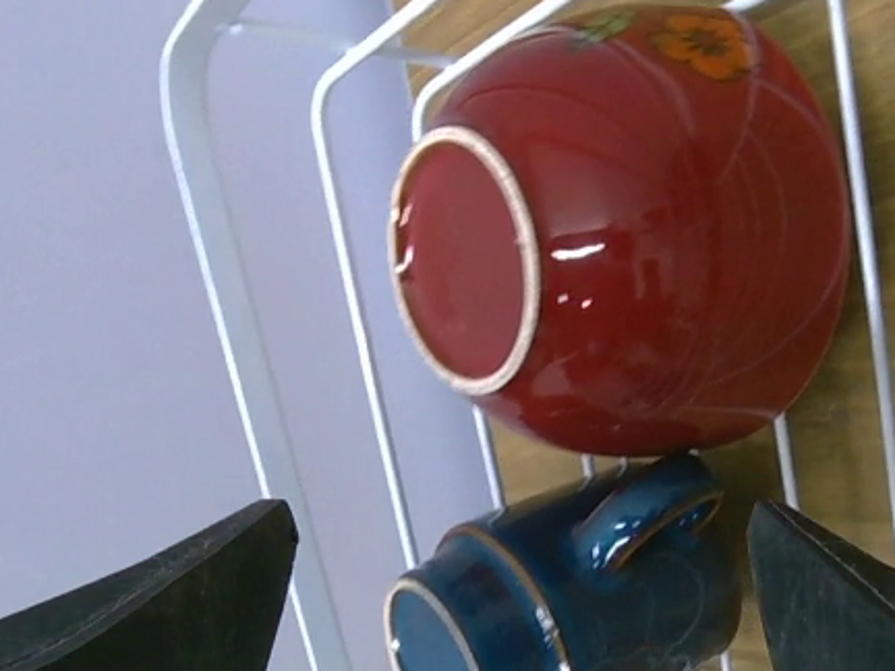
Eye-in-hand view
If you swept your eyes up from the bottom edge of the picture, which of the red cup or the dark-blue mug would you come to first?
The dark-blue mug
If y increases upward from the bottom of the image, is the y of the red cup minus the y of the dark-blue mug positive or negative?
Positive
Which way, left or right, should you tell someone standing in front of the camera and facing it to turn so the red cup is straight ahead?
Left
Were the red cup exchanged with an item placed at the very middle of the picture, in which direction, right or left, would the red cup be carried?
Left
